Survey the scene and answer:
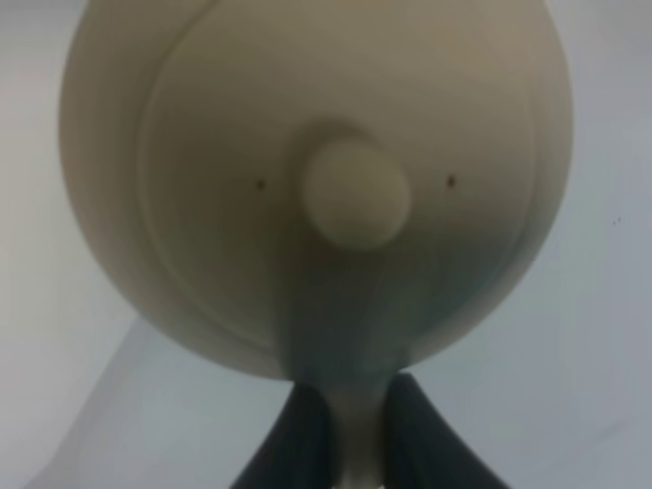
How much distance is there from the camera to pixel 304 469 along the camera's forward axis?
0.084 meters

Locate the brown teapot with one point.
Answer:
[305, 153]

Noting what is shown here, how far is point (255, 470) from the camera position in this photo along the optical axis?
0.282 ft

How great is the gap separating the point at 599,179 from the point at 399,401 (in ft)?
0.588

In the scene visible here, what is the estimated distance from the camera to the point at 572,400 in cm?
29.4

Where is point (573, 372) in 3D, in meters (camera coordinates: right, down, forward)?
(0.115, 0.057, 0.286)

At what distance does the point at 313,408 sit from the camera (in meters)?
0.101

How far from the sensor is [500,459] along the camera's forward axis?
320 millimetres

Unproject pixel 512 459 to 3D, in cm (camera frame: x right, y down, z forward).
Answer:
(9.7, 10.8, 31.8)

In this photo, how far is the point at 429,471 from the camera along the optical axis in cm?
8.3

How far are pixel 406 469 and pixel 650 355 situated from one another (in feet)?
0.749

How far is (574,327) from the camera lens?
275mm

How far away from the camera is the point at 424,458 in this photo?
8.6 cm
